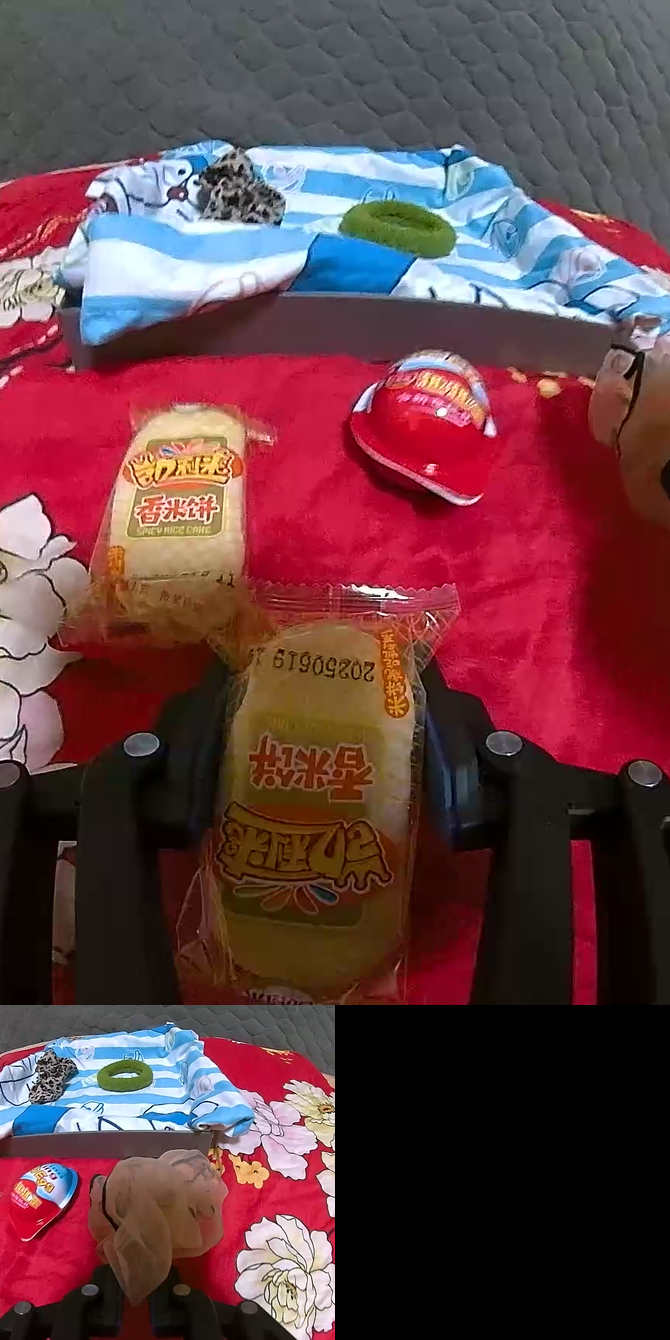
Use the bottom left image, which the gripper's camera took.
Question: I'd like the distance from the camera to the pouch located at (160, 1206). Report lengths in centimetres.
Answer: 9 centimetres

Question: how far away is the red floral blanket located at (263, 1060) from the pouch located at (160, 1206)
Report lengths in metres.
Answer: 0.41 metres

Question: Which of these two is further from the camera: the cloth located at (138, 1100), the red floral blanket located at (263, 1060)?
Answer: the red floral blanket

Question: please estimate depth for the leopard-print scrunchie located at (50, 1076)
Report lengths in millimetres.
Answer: 264 millimetres

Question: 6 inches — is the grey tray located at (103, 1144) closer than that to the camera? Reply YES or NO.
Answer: NO

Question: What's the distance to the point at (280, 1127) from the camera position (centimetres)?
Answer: 24 centimetres

